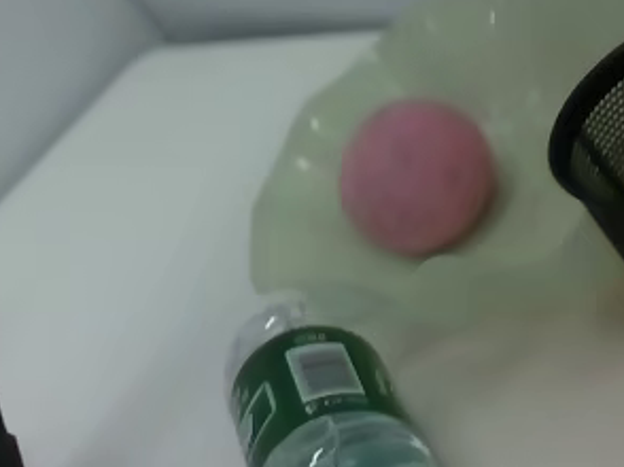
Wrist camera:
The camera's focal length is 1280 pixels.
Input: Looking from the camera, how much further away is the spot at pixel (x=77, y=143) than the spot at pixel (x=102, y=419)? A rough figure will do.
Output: I'd say 0.30 metres.
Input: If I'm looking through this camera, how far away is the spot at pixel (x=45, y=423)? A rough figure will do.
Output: 0.66 metres from the camera.
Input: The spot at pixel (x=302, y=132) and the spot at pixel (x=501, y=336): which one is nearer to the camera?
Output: Pretty sure it's the spot at pixel (x=501, y=336).
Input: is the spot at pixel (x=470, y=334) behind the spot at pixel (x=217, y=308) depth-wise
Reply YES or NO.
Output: NO.
